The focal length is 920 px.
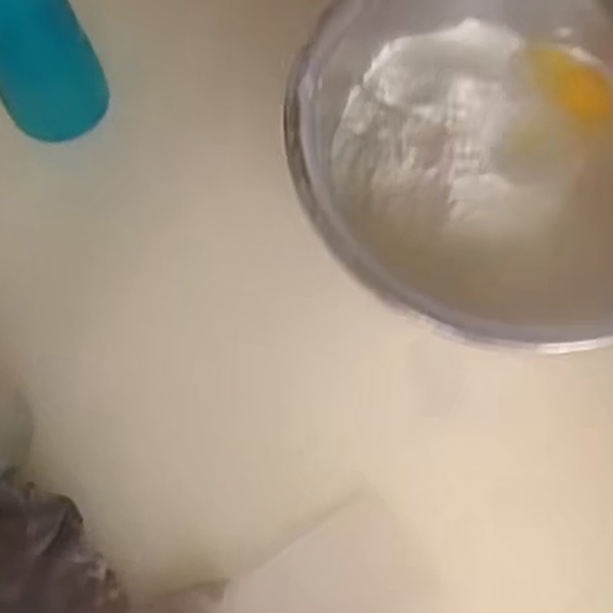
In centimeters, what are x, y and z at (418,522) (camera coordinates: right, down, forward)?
(7.3, 14.0, 59.8)

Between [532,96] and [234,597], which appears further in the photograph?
[532,96]

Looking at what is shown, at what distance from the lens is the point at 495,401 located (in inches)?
24.41

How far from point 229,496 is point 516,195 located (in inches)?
10.62

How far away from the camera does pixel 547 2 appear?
621 mm

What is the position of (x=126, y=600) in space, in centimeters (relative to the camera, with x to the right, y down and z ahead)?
(-10.9, 17.8, 56.4)

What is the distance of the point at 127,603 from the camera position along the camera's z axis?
56.3 centimetres

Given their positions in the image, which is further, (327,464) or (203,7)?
(203,7)

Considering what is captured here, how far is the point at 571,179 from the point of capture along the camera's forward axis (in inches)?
24.28

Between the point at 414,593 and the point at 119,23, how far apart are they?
44.0 centimetres

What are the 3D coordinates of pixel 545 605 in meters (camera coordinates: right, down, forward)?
(0.154, 0.192, 0.594)

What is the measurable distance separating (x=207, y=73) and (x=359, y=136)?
0.433 feet

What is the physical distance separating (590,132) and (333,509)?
313 millimetres

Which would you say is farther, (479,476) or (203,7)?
(203,7)

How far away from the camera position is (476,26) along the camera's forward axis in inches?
26.04

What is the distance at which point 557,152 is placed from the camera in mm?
627

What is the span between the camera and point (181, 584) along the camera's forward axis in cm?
57.6

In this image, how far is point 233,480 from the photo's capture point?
2.007 feet

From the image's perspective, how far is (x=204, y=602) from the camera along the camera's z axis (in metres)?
0.568

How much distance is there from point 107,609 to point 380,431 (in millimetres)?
202
